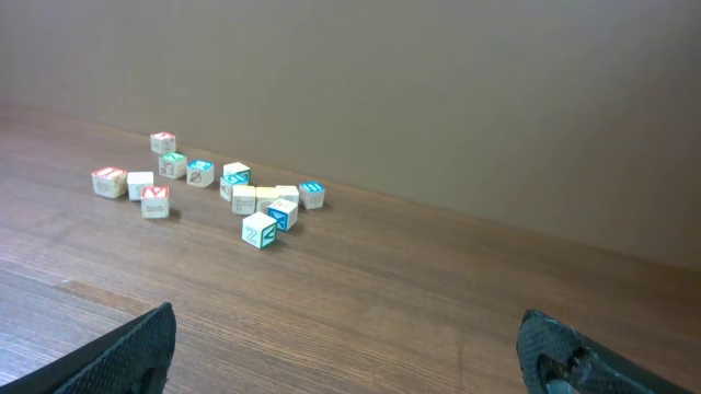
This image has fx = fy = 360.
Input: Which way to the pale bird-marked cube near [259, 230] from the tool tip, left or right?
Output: Left
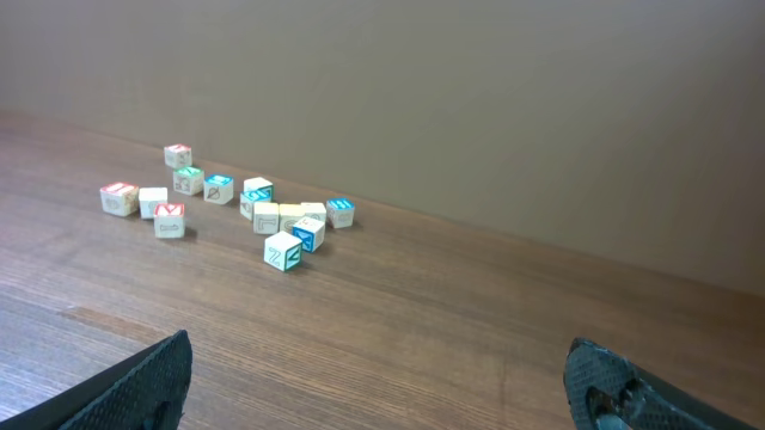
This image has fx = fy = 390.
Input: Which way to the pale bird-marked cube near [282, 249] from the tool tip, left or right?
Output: Left
